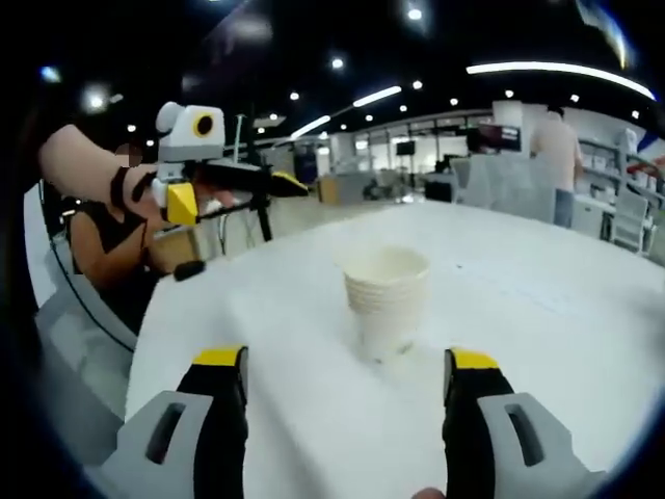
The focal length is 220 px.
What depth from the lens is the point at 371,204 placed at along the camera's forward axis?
5214 millimetres

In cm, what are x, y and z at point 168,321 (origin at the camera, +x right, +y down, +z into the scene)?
(-31.8, 12.5, 29.3)

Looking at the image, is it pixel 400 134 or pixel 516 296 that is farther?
pixel 400 134

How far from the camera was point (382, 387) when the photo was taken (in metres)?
0.18

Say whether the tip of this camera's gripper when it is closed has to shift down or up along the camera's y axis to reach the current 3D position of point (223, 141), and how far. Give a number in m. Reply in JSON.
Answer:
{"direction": "up", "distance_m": 0.190}

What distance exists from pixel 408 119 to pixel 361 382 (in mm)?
6270

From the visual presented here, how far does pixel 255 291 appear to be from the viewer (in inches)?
15.16

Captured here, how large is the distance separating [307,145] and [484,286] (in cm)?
610.2

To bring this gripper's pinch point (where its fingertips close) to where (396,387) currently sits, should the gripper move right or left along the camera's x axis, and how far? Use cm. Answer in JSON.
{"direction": "right", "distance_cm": 4.0}

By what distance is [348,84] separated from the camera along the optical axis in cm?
352.3

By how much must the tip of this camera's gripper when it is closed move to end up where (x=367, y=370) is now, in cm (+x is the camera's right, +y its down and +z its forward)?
(1.3, 6.7, 7.8)

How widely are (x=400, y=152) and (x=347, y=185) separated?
5.152 ft

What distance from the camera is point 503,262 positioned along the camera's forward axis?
1.232ft

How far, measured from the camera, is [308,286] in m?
0.39

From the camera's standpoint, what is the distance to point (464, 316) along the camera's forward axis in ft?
0.84

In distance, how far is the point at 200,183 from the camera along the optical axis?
207 mm

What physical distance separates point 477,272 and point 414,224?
36.1cm

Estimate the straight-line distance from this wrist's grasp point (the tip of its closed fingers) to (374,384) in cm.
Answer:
9.7

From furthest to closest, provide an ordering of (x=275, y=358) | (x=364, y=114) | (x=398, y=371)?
(x=364, y=114) > (x=275, y=358) > (x=398, y=371)

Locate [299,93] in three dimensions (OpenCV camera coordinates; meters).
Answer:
(-0.917, -3.335, 3.647)

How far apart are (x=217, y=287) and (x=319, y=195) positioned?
18.425ft

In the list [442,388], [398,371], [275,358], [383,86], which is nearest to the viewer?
[442,388]

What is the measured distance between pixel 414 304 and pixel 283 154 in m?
6.40

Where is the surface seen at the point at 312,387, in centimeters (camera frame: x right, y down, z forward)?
(-3.2, 13.5, 19.1)

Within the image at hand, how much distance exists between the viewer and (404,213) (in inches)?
32.81

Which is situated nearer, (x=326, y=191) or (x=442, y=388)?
(x=442, y=388)

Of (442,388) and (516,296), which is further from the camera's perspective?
(516,296)
